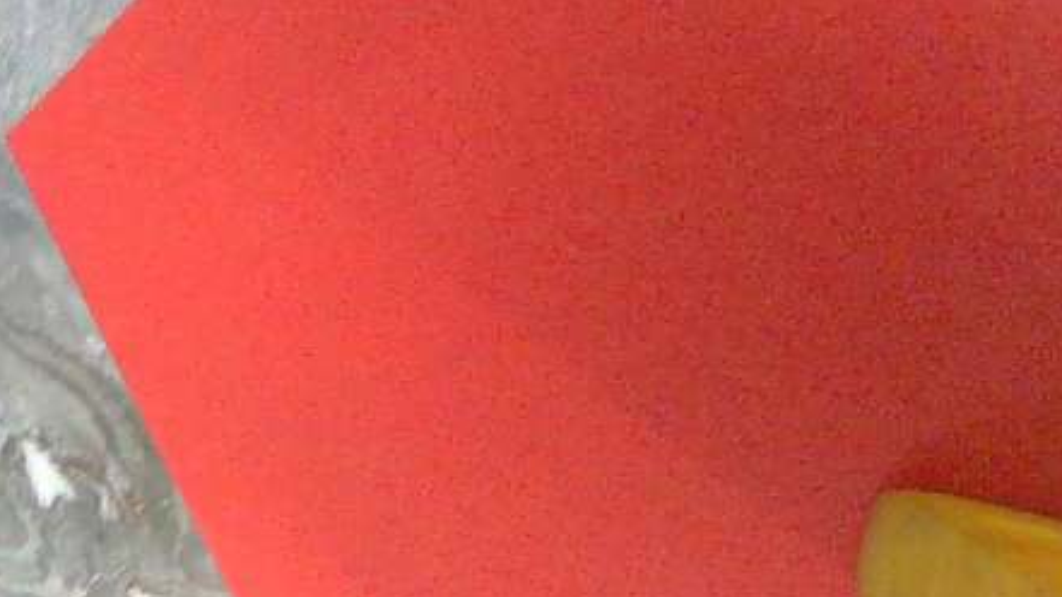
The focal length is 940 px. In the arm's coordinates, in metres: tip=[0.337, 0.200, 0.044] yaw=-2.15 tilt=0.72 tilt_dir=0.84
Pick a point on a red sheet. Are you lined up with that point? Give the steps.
Red sheet: at (636, 157)
Where the gripper would land if it went straight down: (578, 421)
Gap right in the picture ~ 0.005 m
Gap up in the picture ~ 0.034 m
Picture right, in the arm's axes = (cos(yaw), sin(yaw)) = (cos(-2.15), sin(-2.15)) = (-0.547, -0.837)
Picture up, in the arm's axes = (-sin(yaw), cos(yaw)) = (0.837, -0.547)
Move = gap right * picture right + gap up * picture up = 0.005 * (-0.547, -0.837) + 0.034 * (0.837, -0.547) = (0.026, -0.023) m
Target = tip + move = (0.337, 0.200) + (0.026, -0.023) = (0.363, 0.177) m
Length of the move = sqrt(0.026**2 + (-0.023)**2) = 0.035 m
Lined up (within 0.02 m)? 0.035 >= 0.02, so no
